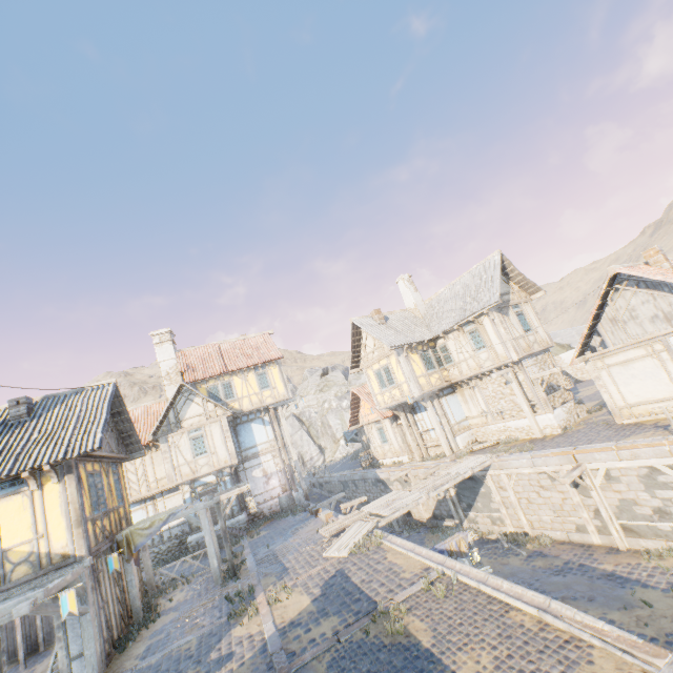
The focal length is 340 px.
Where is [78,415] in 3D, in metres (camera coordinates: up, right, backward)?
(-2.83, -9.20, -11.99)

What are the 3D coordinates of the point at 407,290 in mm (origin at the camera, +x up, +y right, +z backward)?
(3294, 5112, -24234)

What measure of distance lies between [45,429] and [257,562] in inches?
367

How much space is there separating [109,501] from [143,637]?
467 centimetres

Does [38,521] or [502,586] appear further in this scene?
[38,521]

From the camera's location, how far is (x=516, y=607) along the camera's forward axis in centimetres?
604

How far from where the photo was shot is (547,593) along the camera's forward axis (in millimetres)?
10992

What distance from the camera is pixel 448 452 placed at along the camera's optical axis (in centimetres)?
1945

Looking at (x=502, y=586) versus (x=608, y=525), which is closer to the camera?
(x=502, y=586)

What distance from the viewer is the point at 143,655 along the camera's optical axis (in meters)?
9.36

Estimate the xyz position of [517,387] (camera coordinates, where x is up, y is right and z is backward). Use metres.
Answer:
(-2.67, 9.50, -17.62)

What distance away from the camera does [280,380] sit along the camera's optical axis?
2455 centimetres

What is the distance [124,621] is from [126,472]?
11074 millimetres

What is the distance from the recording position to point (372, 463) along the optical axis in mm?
27219

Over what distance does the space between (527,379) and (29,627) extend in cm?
2399

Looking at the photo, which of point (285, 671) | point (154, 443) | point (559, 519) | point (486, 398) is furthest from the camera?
point (154, 443)

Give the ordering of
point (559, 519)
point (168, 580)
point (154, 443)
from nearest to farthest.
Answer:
point (559, 519)
point (168, 580)
point (154, 443)

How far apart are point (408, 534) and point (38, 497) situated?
17.8m

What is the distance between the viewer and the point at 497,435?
1931 cm

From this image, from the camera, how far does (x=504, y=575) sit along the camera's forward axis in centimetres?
1274

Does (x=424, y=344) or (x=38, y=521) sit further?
(x=424, y=344)

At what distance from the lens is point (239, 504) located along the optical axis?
816 inches

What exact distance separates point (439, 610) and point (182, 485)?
18164 millimetres
